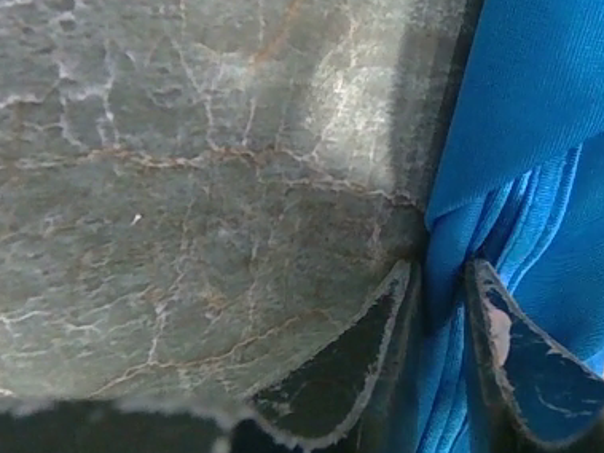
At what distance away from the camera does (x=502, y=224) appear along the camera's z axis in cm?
13.8

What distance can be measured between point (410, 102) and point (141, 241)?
5.2cm

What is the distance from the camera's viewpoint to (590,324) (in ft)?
0.534

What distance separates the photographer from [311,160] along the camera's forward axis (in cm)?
12.1

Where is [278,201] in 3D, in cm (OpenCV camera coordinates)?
(-0.4, -0.4, 12.2)

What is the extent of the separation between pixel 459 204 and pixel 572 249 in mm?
36

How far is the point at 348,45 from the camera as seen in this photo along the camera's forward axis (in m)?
0.113

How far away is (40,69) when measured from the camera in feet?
0.305

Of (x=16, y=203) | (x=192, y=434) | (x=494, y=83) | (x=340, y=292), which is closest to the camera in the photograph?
(x=192, y=434)

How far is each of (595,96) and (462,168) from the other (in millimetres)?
28

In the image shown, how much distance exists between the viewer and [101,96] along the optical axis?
0.322 feet

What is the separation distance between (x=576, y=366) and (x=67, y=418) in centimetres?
6.8

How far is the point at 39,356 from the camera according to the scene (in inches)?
4.51

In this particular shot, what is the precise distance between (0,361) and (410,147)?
0.245ft

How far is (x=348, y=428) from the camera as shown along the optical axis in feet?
0.220

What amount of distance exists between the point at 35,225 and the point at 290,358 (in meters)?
0.060

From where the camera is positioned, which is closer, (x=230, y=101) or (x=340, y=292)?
(x=230, y=101)

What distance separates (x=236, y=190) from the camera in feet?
0.383

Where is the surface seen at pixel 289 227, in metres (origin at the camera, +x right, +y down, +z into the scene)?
(-0.002, 0.000, 0.126)

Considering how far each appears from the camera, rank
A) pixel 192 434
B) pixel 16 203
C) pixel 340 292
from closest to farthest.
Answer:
pixel 192 434 → pixel 16 203 → pixel 340 292

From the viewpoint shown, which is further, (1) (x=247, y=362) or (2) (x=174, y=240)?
(1) (x=247, y=362)

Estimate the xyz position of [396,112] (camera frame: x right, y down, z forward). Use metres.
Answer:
(0.017, -0.021, 0.125)
